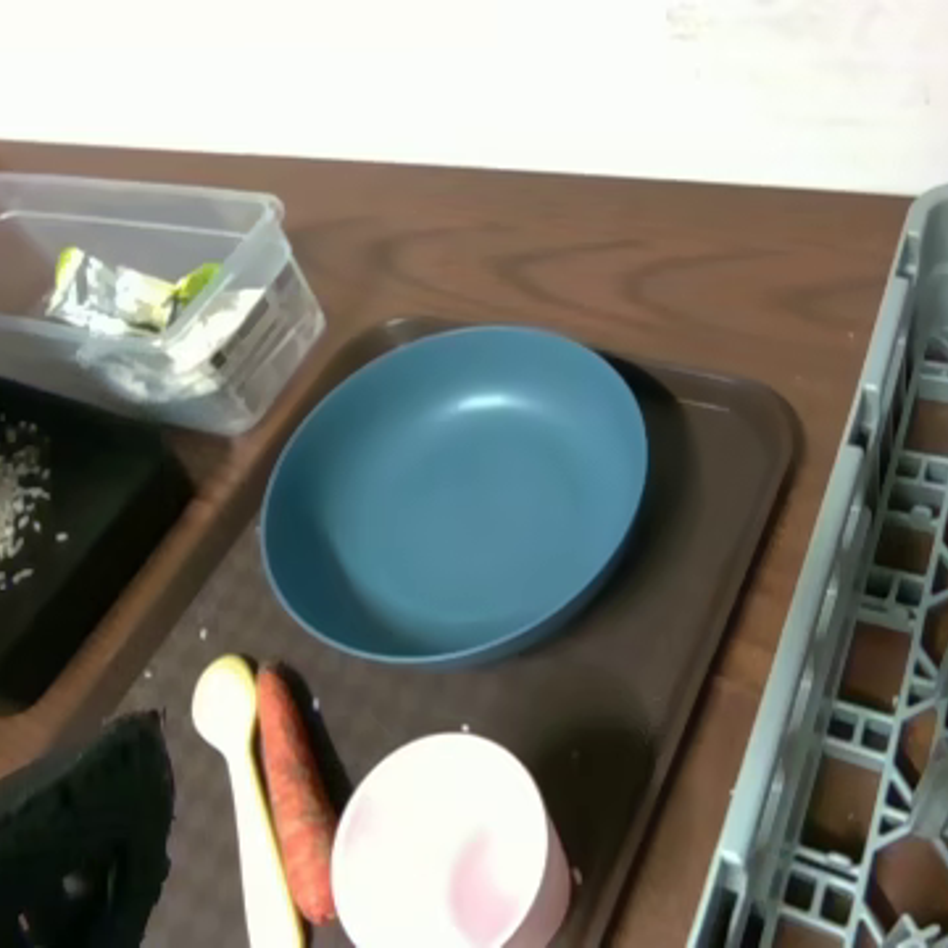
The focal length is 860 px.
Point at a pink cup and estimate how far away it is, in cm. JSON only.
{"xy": [451, 870], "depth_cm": 28.3}
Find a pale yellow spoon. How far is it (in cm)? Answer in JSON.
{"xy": [222, 707], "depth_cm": 42.7}
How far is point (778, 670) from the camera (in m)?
0.284
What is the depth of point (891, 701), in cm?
36.0
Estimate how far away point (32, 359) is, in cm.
54.7
